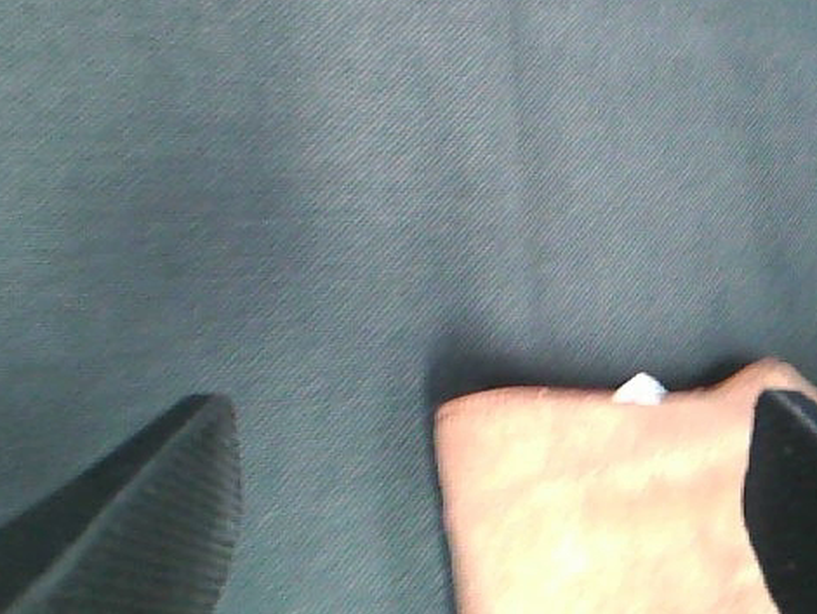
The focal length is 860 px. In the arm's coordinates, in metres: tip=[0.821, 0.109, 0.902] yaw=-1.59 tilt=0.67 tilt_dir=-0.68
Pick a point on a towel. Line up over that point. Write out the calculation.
Towel: at (635, 527)
Spot straight below the gripper: (249, 397)
Gap right in the picture ≈ 0.134 m
Gap up in the picture ≈ -0.046 m
Picture right, in the arm's axes = (cos(yaw), sin(yaw)) = (cos(-1.59), sin(-1.59)) = (-0.019, -1.000)
Picture up, in the arm's axes = (-sin(yaw), cos(yaw)) = (1.000, -0.019)
Move = gap right · picture right + gap up · picture up = 0.134 · (-0.019, -1.000) + (-0.046) · (1.000, -0.019) = (-0.049, -0.133) m
Target = tip + move = (0.821, 0.109) + (-0.049, -0.133) = (0.772, -0.024) m
Length of the move = √((-0.049)² + (-0.133)²) = 0.142 m
Lined up before moving (within 0.02 m)? 0.142 ≥ 0.02, so no
